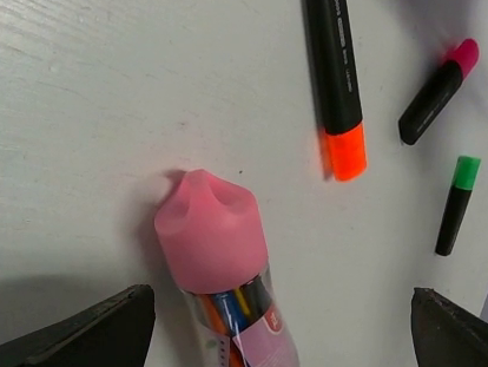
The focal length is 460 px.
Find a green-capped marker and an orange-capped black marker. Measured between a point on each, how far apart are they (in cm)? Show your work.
Green-capped marker: at (466, 170), depth ≈ 46.0 cm
Orange-capped black marker: at (330, 38), depth ≈ 23.1 cm
Difference across the image ≈ 15.5 cm
Depth difference = 46.0 - 23.1 = 22.9 cm
Straight-line distance = √(difference across the image² + depth difference²) = √(15.5² + 22.9²) = 27.7 cm
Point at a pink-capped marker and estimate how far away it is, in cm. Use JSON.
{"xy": [461, 59], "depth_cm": 36.0}
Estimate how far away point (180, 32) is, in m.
0.177
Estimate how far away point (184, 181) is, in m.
0.185
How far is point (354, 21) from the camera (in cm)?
26.1
